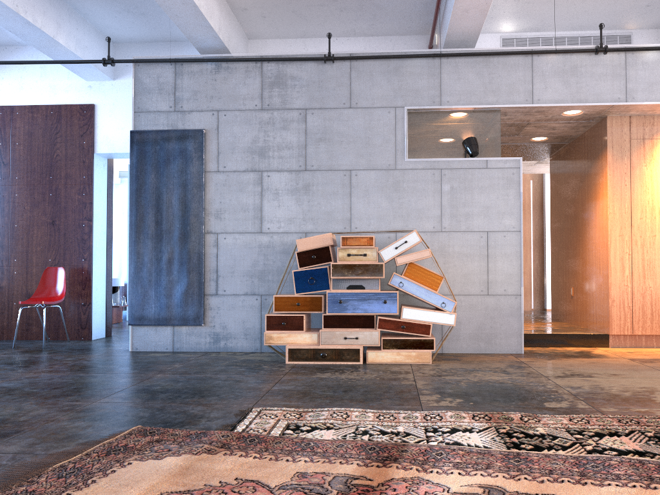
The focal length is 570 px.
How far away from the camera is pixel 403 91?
635 cm

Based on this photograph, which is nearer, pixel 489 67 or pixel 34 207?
pixel 489 67

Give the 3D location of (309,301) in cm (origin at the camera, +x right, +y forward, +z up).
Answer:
(-44, 567, -41)

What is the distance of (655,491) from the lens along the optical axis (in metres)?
2.16

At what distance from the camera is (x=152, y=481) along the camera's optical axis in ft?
7.51

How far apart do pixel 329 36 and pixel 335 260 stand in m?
2.51

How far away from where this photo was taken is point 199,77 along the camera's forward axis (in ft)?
21.3

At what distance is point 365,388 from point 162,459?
201 centimetres

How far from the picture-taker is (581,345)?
6700 millimetres

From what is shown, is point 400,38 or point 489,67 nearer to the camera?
point 489,67

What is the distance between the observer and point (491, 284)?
624 cm

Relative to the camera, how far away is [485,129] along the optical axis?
21.0ft

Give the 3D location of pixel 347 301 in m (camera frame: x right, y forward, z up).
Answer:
(-0.06, 5.59, -0.41)

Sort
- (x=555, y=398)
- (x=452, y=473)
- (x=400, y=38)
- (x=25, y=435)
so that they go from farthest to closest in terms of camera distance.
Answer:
(x=400, y=38) → (x=555, y=398) → (x=25, y=435) → (x=452, y=473)

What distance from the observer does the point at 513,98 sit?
628cm

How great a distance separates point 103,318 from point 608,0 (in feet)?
24.6

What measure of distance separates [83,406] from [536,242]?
30.0ft

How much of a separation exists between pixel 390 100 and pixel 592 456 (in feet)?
15.3

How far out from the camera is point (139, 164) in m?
6.46

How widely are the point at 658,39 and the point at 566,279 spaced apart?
3325 millimetres

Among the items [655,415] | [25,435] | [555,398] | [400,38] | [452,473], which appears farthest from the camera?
[400,38]

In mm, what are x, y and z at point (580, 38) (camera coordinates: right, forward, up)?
(2883, 7283, 2828)

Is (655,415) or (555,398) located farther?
(555,398)
